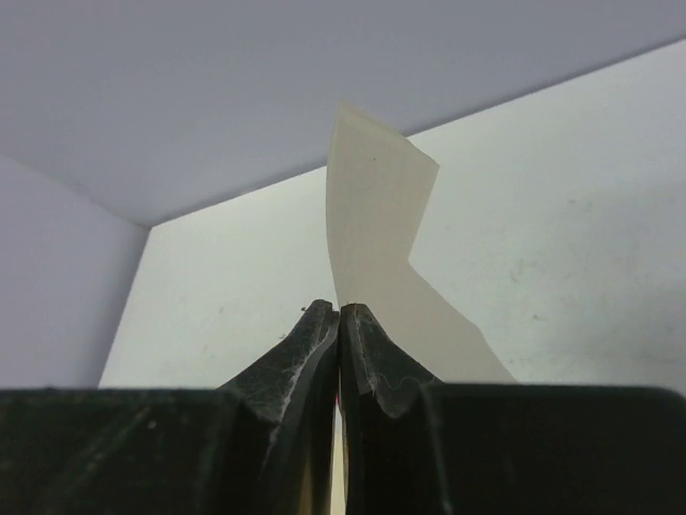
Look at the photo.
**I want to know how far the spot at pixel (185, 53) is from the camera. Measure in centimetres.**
Approx. 58.0 centimetres

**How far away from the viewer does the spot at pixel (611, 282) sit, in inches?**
Approx. 16.4 inches

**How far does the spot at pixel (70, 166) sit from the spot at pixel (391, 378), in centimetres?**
Approx. 93.3 centimetres

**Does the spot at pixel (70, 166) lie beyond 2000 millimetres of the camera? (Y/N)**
N

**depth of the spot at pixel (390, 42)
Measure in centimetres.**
Approx. 53.1 centimetres

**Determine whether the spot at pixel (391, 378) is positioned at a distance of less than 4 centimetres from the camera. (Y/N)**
N

